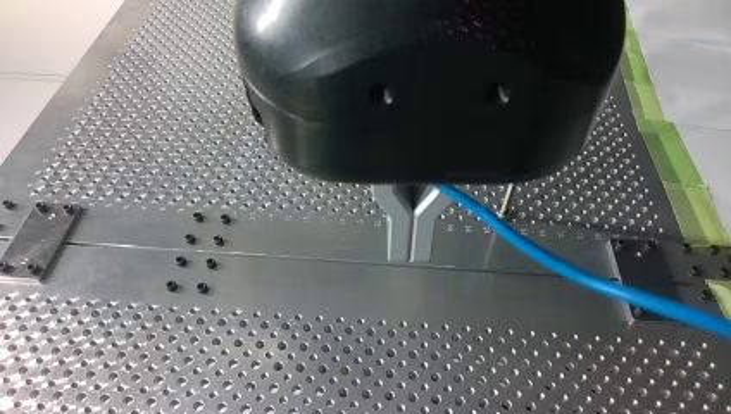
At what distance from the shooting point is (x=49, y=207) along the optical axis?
57.6 centimetres

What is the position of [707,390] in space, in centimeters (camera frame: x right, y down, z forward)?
(29.6, 14.7, 46.1)

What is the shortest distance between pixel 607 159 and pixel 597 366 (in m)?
0.29

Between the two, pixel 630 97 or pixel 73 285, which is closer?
pixel 73 285

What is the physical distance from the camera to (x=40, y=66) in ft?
5.92

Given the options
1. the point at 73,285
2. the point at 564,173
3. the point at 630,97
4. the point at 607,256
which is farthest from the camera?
the point at 630,97

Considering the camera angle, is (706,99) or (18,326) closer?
(18,326)

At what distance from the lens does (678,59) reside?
2.664 feet

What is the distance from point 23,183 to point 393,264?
43.7 cm

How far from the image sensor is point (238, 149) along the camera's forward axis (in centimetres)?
65.2

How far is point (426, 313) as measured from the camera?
0.51 metres

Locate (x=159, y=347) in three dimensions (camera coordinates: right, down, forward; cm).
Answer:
(-19.3, 11.3, 47.9)

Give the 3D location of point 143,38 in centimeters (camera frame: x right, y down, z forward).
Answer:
(-34.8, -28.2, 80.5)

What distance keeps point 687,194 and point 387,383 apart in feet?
1.40

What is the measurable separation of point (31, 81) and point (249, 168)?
1.61m

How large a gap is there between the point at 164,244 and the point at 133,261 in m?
0.03

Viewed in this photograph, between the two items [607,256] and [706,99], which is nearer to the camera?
[607,256]

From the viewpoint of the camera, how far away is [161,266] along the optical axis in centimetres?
53.4

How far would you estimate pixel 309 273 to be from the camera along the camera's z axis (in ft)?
1.75

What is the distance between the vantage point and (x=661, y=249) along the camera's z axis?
1.839 feet

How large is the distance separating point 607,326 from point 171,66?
66.3 centimetres

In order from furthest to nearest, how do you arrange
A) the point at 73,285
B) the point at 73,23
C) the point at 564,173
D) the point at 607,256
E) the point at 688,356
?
the point at 73,23
the point at 564,173
the point at 607,256
the point at 73,285
the point at 688,356

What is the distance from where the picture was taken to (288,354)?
474 millimetres
